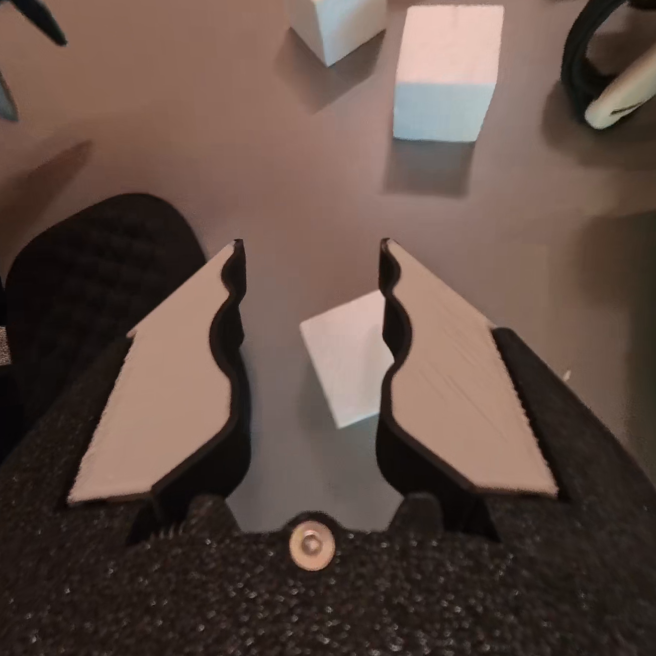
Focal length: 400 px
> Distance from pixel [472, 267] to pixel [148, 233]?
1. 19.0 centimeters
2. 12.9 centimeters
1
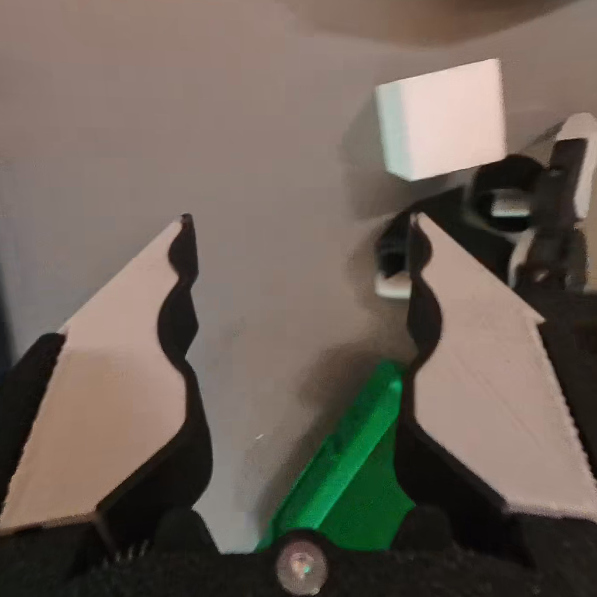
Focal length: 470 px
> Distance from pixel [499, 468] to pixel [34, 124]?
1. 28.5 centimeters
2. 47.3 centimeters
1
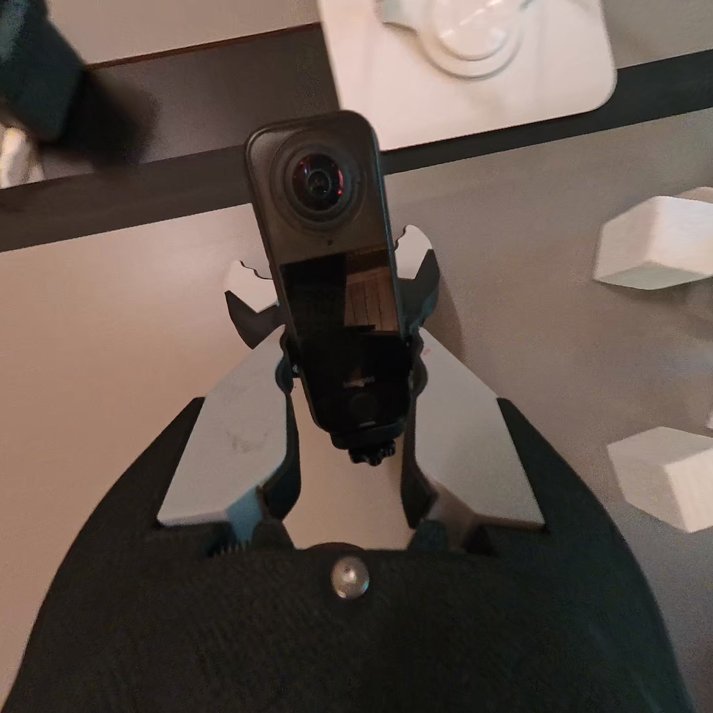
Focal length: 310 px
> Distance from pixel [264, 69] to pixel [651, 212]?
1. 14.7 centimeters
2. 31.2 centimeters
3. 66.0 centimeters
2
